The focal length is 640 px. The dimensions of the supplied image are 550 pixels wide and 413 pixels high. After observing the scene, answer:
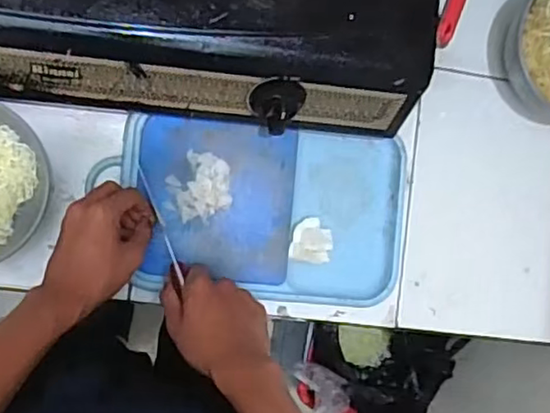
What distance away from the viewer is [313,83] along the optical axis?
0.613 meters

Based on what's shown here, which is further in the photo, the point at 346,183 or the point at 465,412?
the point at 465,412

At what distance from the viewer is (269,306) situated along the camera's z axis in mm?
695

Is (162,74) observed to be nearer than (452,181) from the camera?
Yes

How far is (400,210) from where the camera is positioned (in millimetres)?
713

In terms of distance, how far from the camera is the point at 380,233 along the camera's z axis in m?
0.706

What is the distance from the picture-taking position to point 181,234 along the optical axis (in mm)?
645

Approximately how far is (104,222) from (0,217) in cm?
12.4

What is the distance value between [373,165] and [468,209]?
127mm

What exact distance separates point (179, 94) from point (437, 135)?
1.021 ft

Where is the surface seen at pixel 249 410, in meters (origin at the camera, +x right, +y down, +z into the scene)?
(-0.020, 0.164, 0.505)

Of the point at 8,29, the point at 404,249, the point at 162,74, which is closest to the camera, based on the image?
the point at 8,29

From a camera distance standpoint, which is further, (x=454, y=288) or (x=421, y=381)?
(x=421, y=381)

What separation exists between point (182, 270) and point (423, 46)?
30.7cm

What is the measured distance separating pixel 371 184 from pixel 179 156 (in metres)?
0.215

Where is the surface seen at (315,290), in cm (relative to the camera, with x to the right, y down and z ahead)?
(4.2, 8.9, 68.1)

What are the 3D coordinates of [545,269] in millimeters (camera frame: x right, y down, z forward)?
(305, 73, 760)

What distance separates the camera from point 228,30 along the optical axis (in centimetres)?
57.1

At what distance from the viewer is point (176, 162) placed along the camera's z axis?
64.5 centimetres

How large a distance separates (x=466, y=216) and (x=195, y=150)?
32.2cm

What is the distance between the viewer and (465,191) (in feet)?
2.463

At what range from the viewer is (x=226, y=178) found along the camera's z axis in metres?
0.656

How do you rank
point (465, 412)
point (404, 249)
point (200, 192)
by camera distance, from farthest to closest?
1. point (465, 412)
2. point (404, 249)
3. point (200, 192)
